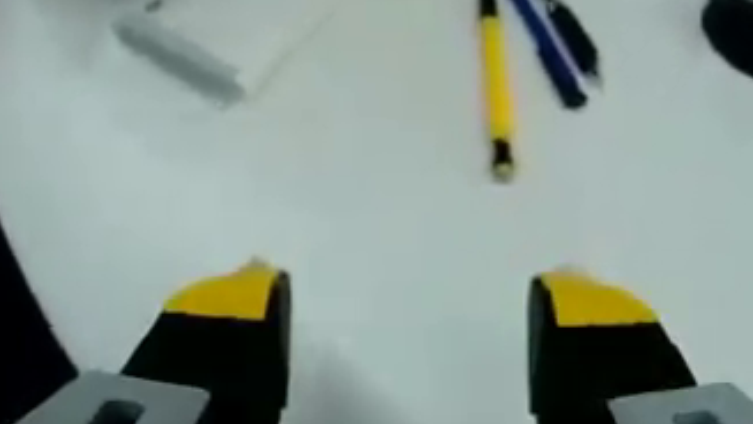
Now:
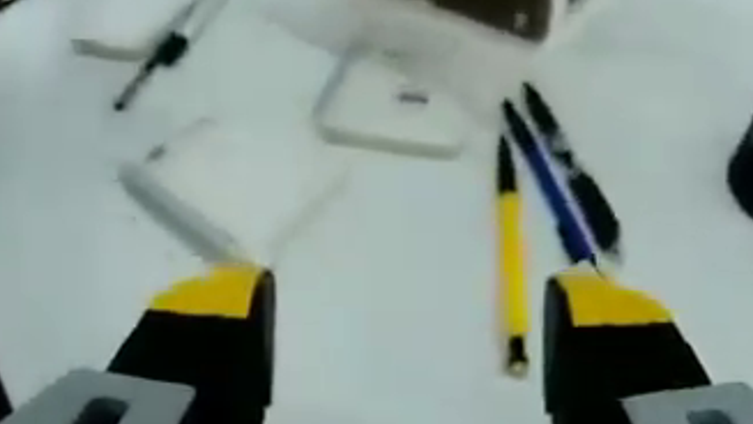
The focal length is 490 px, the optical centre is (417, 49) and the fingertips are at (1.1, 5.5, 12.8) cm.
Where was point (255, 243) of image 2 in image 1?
[250, 69]
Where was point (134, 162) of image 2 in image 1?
[131, 13]
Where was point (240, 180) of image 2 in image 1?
[234, 19]
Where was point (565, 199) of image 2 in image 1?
[545, 27]
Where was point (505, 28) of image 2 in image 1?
out of view
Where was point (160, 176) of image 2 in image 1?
[157, 20]
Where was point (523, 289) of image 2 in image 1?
[506, 97]
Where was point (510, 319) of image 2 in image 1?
[493, 123]
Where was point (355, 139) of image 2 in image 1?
out of view
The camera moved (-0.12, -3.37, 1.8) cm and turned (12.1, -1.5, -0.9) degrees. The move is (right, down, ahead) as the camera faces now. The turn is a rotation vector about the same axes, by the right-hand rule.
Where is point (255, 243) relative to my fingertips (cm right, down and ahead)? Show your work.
In image 1: (250, 69)
Lens distortion: too large to triangulate
Depth ~ 21.3 cm
Right of the camera ~ -7.8 cm
Down from the camera ~ 9.3 cm
Offset = (right, down, depth) - fingertips = (-7.8, 9.3, 21.3) - (1.1, 5.5, 12.8) = (-8.9, 3.8, 8.5) cm
Would the fingertips close on that exact spot? no
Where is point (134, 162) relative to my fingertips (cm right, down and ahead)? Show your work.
In image 1: (131, 13)
Lens distortion: too large to triangulate
Depth ~ 24.4 cm
Right of the camera ~ -16.3 cm
Down from the camera ~ 6.5 cm
Offset = (right, down, depth) - fingertips = (-16.3, 6.5, 24.4) - (1.1, 5.5, 12.8) = (-17.4, 1.0, 11.6) cm
Would the fingertips close on that exact spot? no
